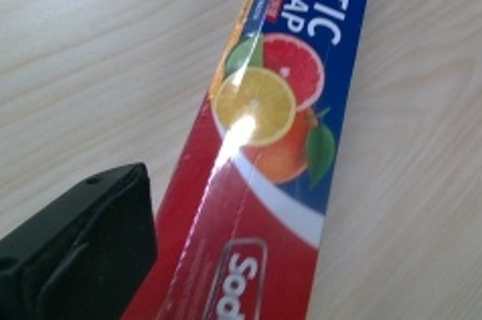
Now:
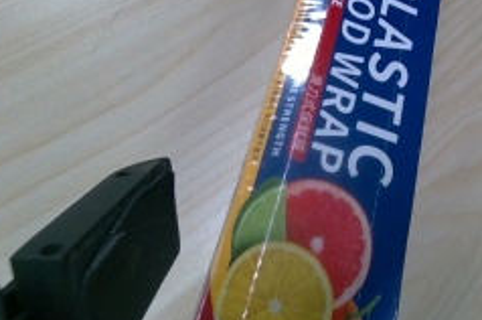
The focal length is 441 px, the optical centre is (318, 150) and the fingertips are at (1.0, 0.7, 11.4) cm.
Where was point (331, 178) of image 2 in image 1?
[296, 35]
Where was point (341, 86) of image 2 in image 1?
out of view
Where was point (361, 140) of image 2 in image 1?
[317, 15]
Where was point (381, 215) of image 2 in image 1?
[331, 62]
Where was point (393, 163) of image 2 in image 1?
[341, 31]
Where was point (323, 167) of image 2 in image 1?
[289, 27]
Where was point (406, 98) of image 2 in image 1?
out of view
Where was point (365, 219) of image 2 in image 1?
[320, 61]
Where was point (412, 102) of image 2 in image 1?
out of view
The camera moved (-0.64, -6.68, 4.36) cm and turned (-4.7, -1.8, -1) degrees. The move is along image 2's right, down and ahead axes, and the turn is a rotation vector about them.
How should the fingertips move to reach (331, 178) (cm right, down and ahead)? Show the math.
Match in image 1: (296, 35)
Lens distortion: small
Without the rotation = (296, 35) rotated by (4.7, 1.8, 1) degrees = (312, -5)
Parallax in y = -5 - 178 = -183 px
Pixels from centre = -5 - 150 = -155 px
Depth = (focal length × move down - pixels from centre × move ahead) / parallax = (441 × (-6.68) - (-155) × 4.36) / (-183) = (-2945.88 - (-675.8)) / (-183) = -2270.08 / (-183) = 12.4 cm
Right of the camera = (x - centre x) × depth / focal length = (331 - 318) × 12.4 / 441 = 0.4 cm
Down from the camera = (y - centre y) × depth / focal length = (178 - 150) × 12.4 / 441 = 0.8 cm
From the fingertips = (right, down, depth) - fingertips = (0.4, 0.8, 12.4) - (1.0, 0.7, 11.4) = (-0.6, 0.1, 1.0) cm
If I closed now, would that point be between the fingertips? maybe
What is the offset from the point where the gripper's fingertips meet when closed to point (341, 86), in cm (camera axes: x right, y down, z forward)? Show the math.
Match in image 1: out of view, so can't triangulate
Depth by eye ≈ 13.7 cm
Right of the camera = (x - centre x) × depth / focal length = (341 - 318) × 13.7 / 441 = 0.7 cm
Down from the camera = (y - centre y) × depth / focal length = (86 - 150) × 13.7 / 441 = -2.0 cm
From the fingertips = (right, down, depth) - fingertips = (0.7, -2.0, 13.7) - (1.0, 0.7, 11.4) = (-0.3, -2.7, 2.3) cm
If I closed now, would that point be between the fingertips? no
